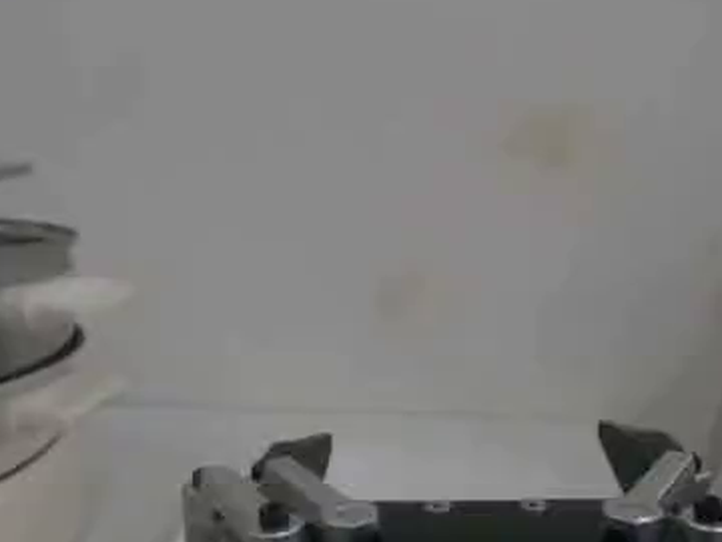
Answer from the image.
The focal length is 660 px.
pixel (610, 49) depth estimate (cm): 68.0
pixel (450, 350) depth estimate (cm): 73.4
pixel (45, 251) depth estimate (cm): 41.8
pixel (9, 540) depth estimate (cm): 40.1
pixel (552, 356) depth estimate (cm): 72.9
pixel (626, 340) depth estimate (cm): 72.3
